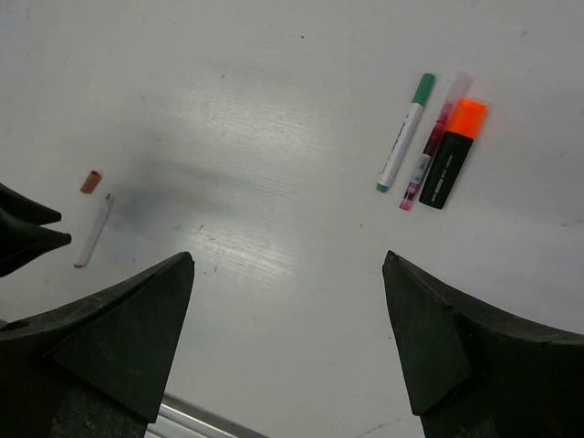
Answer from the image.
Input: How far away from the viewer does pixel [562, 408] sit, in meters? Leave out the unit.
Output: 0.054
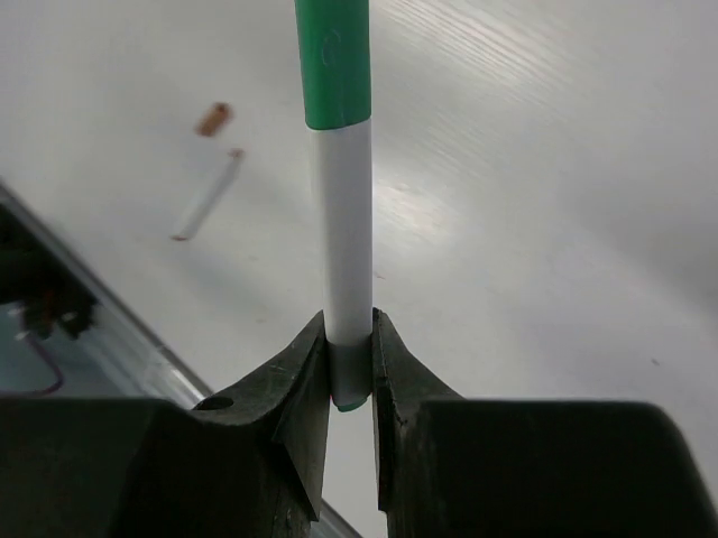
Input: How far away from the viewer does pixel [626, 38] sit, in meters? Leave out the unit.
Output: 0.218
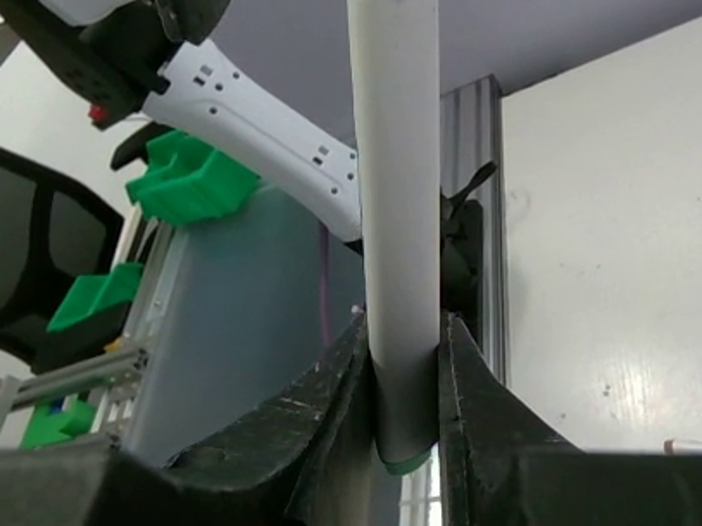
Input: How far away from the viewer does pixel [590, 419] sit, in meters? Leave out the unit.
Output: 0.518
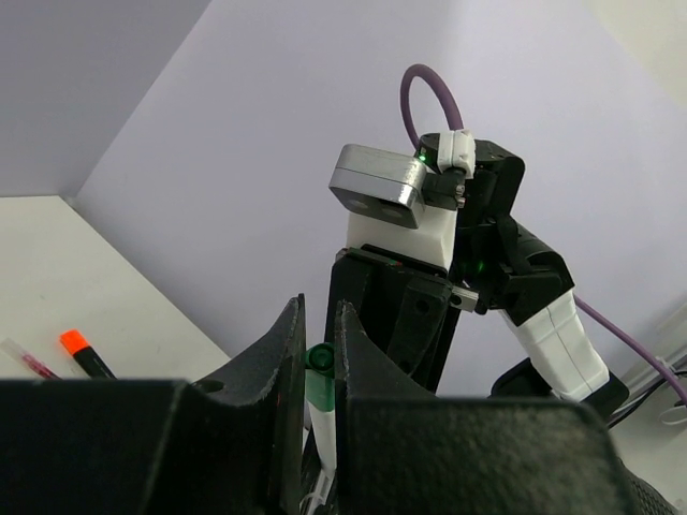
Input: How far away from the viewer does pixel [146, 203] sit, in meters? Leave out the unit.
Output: 0.821
